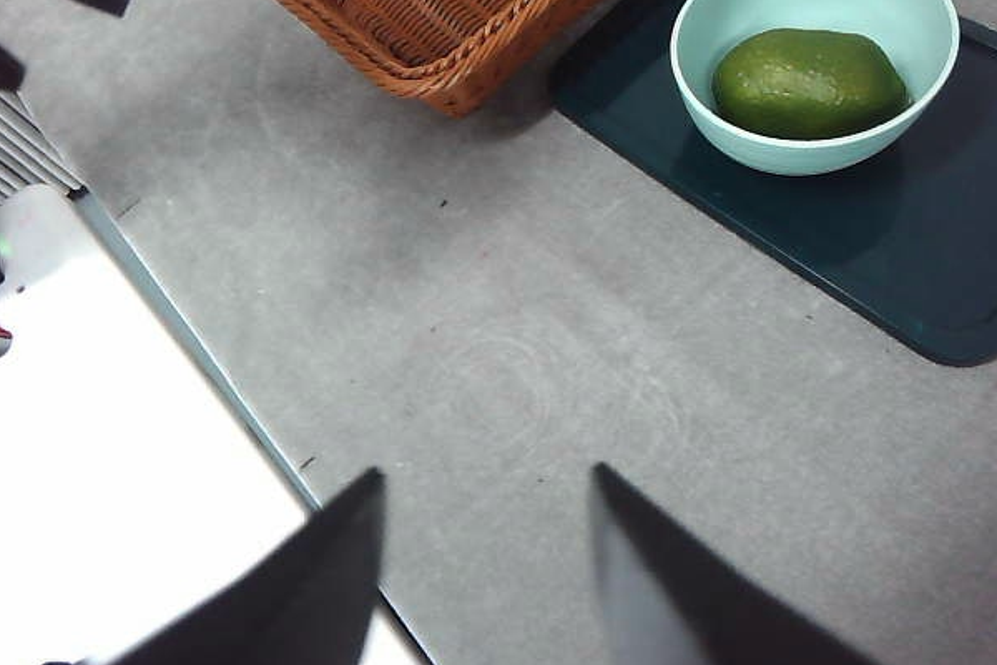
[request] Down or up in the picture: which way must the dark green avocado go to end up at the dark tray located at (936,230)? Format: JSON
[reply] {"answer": "down"}
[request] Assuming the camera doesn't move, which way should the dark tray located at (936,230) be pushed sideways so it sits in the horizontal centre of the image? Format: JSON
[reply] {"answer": "left"}
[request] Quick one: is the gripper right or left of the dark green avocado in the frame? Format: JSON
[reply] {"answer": "left"}
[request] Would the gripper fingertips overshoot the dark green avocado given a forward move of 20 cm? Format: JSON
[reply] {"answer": false}
